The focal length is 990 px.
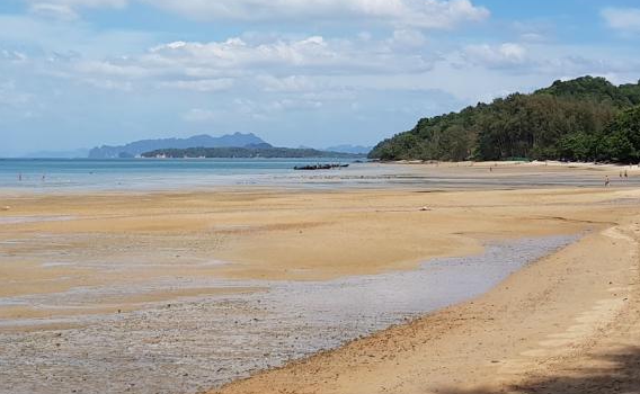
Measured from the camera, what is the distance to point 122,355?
472 inches

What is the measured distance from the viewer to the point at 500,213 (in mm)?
40281

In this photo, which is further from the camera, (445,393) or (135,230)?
(135,230)

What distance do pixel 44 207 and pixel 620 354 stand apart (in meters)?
38.3

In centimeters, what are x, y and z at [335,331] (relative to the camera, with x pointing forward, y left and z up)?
(1386, -20, -189)

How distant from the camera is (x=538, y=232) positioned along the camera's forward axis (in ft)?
103

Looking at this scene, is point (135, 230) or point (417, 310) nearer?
point (417, 310)

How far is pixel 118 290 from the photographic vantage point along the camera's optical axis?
1759cm

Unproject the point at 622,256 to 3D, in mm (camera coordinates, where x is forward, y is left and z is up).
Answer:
(22301, -6627, -1310)

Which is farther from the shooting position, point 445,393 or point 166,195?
point 166,195

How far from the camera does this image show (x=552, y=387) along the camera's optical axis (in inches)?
379

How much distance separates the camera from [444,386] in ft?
32.7

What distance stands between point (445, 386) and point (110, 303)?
7.74 metres

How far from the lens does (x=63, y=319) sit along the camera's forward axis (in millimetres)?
14544

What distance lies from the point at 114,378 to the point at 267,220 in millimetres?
25438

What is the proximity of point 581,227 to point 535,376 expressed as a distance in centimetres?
2315

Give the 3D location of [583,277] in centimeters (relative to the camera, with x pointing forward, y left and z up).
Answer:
(1876, -486, -150)

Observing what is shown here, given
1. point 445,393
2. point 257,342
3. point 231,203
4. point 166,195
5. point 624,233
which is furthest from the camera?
point 166,195

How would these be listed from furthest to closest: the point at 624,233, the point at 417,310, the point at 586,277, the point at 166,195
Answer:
the point at 166,195 → the point at 624,233 → the point at 586,277 → the point at 417,310

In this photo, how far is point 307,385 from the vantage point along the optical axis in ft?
33.9

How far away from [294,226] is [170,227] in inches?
163

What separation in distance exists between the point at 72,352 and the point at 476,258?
44.0 ft

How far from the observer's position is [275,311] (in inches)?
613
